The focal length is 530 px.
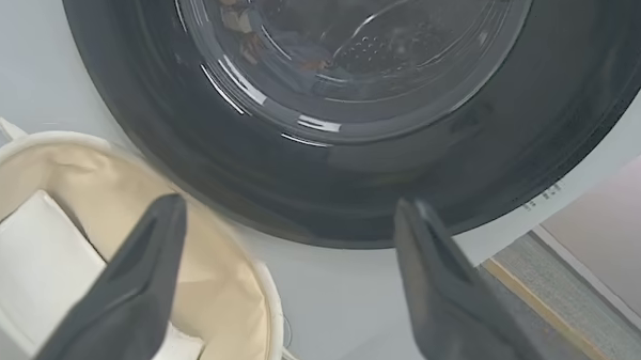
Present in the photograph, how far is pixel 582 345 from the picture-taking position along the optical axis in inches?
53.83

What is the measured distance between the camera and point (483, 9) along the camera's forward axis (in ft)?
1.433

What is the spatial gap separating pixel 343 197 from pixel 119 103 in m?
0.224

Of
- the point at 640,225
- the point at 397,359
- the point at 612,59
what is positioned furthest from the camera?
the point at 640,225

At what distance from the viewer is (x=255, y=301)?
544mm

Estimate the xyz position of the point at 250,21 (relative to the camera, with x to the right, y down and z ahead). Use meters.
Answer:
(-0.066, -0.149, 0.485)

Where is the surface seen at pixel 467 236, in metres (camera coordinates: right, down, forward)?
(0.145, 0.056, 0.527)

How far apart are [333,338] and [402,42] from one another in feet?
1.187

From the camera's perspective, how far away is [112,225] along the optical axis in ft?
1.827

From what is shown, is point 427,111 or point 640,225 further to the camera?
point 640,225

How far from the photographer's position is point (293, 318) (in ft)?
2.077

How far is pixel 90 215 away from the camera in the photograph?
54.9 centimetres

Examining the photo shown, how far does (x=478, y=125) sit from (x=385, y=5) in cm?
13.3

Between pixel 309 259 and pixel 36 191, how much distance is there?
11.39 inches

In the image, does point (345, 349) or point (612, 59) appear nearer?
point (612, 59)

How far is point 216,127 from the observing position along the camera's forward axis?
19.28 inches

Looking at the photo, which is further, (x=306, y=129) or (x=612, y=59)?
(x=306, y=129)

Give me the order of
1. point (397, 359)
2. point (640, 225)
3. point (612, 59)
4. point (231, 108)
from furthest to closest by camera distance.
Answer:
point (640, 225) > point (397, 359) > point (231, 108) > point (612, 59)

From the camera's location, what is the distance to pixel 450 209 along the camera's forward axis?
46.2 centimetres

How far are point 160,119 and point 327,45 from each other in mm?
169

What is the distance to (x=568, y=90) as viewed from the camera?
0.401 m

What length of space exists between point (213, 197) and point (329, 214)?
114mm

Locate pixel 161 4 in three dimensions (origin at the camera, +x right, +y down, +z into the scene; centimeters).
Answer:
(-14.2, -15.6, 45.5)
